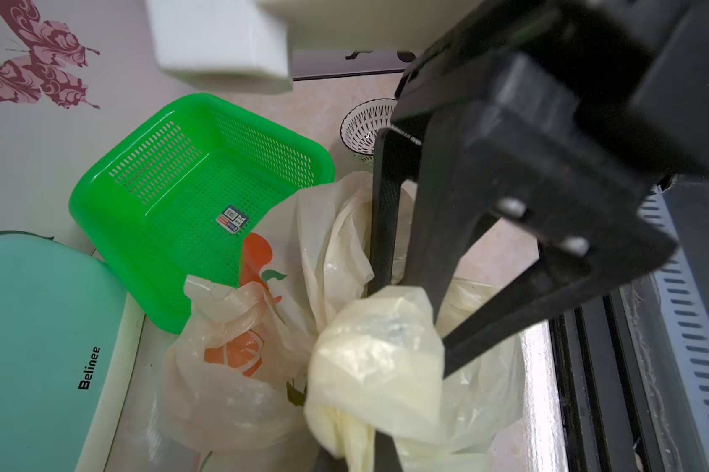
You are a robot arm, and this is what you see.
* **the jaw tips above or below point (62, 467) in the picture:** Above.
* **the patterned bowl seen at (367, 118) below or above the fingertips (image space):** Above.
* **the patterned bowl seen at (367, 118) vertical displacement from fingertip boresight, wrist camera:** 48 mm up.
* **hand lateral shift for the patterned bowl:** 25 mm to the right.
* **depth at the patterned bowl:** 463 mm.
